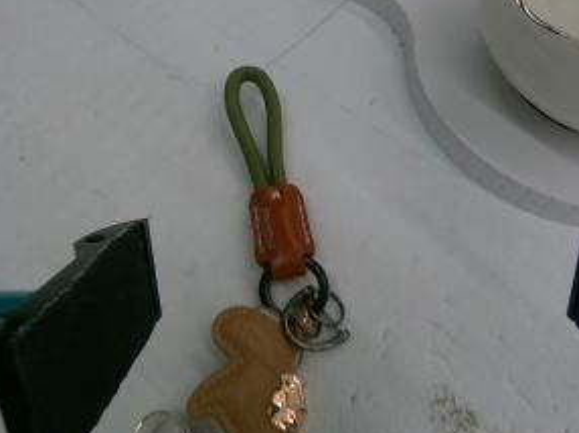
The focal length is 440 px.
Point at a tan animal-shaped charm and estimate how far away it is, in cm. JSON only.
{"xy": [233, 395], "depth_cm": 14.5}
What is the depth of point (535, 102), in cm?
18.5
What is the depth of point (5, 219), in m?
0.184
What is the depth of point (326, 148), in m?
0.205
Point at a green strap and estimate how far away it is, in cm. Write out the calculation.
Location: (245, 73)
Opposite edges: (234, 130), (280, 121)
Apparent size = √((280 - 234)² + (130 - 121)²) = 47 px
Physical size ≈ 2.2 cm
Depth = focal length · physical size / apparent size = 440 · 2.2 / 47 = 20.6 cm
